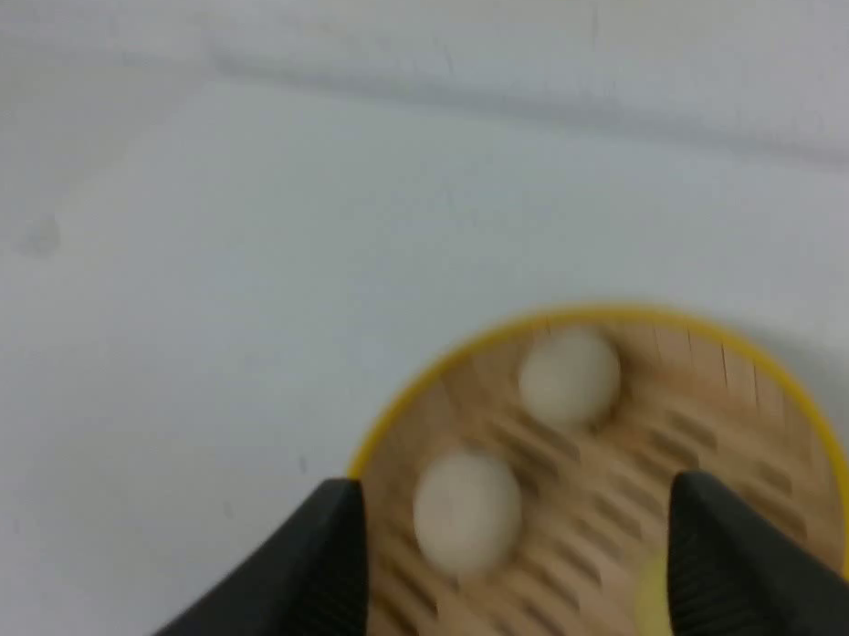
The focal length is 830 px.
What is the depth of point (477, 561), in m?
0.36
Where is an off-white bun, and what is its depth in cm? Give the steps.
Pixel: (466, 491)
Edge pixels: (467, 451), (467, 575)
Size in pixels = 575 - 451 = 124 px
Actual size: about 5.5 cm
Depth = focal length * actual size / size in pixels = 830 * 5.5 / 124 = 36.8 cm
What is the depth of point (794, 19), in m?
0.50
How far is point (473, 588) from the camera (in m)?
0.38
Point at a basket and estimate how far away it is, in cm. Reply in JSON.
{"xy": [717, 413], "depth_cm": 41.0}
